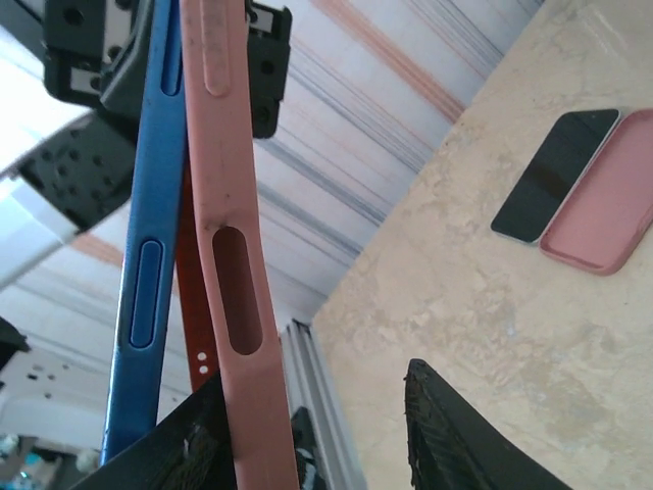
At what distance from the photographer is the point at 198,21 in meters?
0.071

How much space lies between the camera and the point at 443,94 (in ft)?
2.216

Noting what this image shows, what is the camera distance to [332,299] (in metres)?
0.675

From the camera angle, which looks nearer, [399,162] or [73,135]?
[73,135]

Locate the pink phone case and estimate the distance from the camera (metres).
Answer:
(222,163), 0.071 metres

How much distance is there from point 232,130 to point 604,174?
385 mm

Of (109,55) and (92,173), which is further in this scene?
(92,173)

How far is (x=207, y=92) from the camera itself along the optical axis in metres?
0.072

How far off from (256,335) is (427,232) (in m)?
0.496

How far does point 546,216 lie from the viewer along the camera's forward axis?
0.377 meters

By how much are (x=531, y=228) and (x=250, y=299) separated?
380mm

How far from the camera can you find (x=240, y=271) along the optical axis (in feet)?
0.235

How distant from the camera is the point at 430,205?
57.0cm

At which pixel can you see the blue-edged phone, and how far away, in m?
(153, 235), 0.085 m

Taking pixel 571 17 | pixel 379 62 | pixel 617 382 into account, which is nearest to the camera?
pixel 617 382

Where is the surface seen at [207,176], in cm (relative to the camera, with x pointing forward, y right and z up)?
(7.0, -2.0, 1.2)

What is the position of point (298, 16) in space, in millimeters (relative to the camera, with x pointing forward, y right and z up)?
(593, -38, 335)

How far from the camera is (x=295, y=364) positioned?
0.663 meters

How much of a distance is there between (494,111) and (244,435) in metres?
0.587
